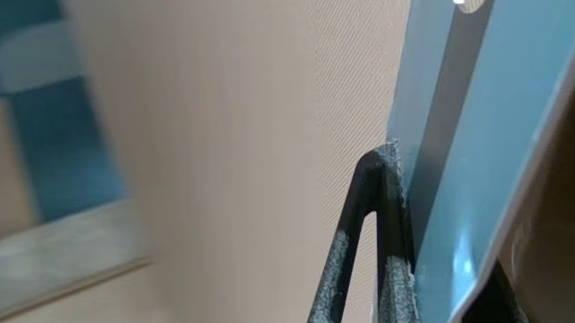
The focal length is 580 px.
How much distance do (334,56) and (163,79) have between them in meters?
0.29

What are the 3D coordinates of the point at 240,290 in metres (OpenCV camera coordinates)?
(-0.042, 0.115, 0.509)

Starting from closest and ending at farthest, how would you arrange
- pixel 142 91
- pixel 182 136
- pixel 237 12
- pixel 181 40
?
pixel 237 12, pixel 181 40, pixel 182 136, pixel 142 91

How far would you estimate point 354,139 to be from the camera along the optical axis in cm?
22.6

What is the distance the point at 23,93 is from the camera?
5.291 ft

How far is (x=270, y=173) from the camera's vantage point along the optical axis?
1.087 ft

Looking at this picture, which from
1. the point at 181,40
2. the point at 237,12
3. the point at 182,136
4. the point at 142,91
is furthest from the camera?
the point at 142,91

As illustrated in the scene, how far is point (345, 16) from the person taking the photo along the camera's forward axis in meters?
0.20

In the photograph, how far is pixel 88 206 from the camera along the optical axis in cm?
135.4

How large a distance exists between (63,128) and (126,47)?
39.98 inches

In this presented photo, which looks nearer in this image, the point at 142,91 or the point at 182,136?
the point at 182,136

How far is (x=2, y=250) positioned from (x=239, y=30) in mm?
1164

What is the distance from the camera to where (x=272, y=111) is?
0.29 m

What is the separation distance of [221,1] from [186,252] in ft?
1.52

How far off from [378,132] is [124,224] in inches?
47.13

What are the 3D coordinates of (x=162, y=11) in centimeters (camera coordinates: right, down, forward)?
(-8.5, -10.3, 40.9)

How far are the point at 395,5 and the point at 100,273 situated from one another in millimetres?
1182

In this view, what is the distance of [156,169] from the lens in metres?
0.68

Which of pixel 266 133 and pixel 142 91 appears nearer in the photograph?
pixel 266 133

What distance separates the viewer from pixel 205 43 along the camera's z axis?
13.80 inches

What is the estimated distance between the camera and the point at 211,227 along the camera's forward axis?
1.729 ft

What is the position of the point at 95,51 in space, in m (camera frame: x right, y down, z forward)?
(-0.241, -0.138, 0.759)

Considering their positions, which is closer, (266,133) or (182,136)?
(266,133)
